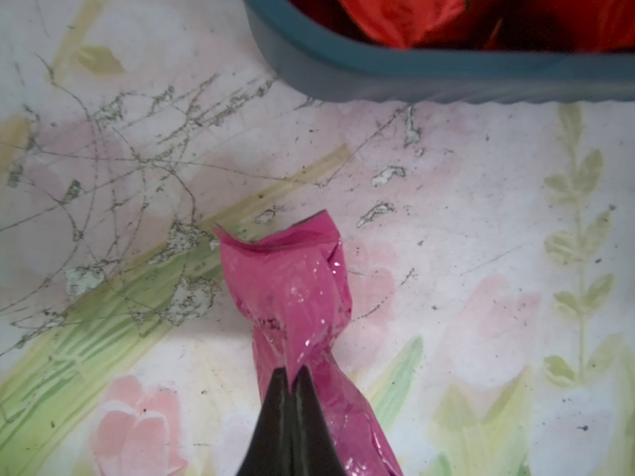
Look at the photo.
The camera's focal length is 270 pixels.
Relative to the camera, is the surface at (363, 60) farther off than the surface at (514, 187)? Reply YES or NO.
=> NO
Which of the two, the surface at (164, 106) or the surface at (403, 438), is further from the camera?
=> the surface at (403, 438)
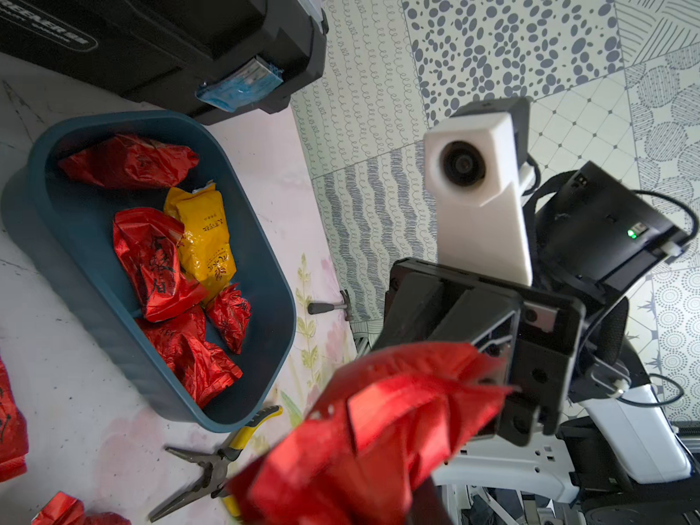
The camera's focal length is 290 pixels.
Relative to the camera, is the storage box near (89, 292) farther off than the yellow bag near (202, 237)? Reply YES or NO.
=> NO
Which of the two, the surface at (512, 250) or the surface at (188, 29), is further from the camera?
=> the surface at (188, 29)
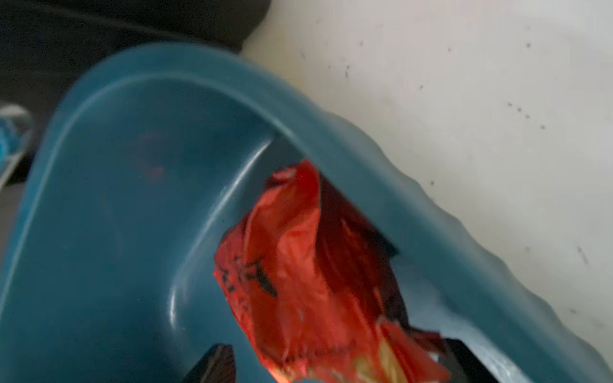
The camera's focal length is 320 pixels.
Relative to the camera, is the surface at (259, 382) farther off than the surface at (451, 375)? Reply YES or NO.
=> YES
Which of the two, the surface at (163, 251) or the surface at (502, 65), is further from the camera?
=> the surface at (163, 251)
